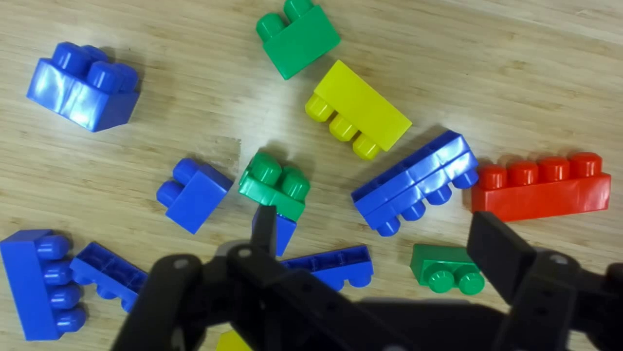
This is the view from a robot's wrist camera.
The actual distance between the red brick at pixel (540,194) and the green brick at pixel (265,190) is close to 0.282 m.
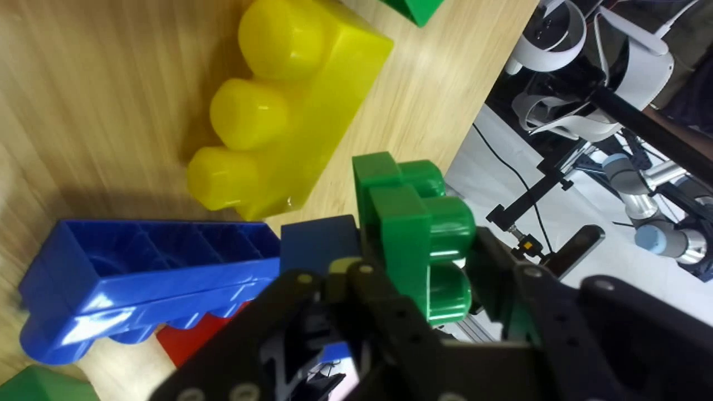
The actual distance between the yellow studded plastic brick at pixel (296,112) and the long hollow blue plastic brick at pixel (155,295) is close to 0.099 m.
